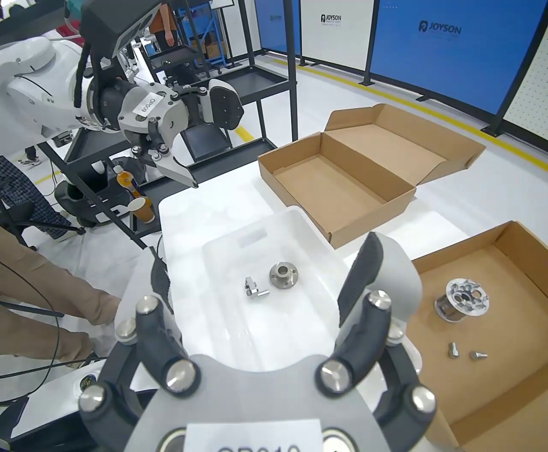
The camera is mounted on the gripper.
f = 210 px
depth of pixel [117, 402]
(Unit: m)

about 0.06 m

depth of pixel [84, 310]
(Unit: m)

about 0.87 m

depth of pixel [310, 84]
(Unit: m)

about 2.51 m

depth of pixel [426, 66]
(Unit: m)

about 1.66 m

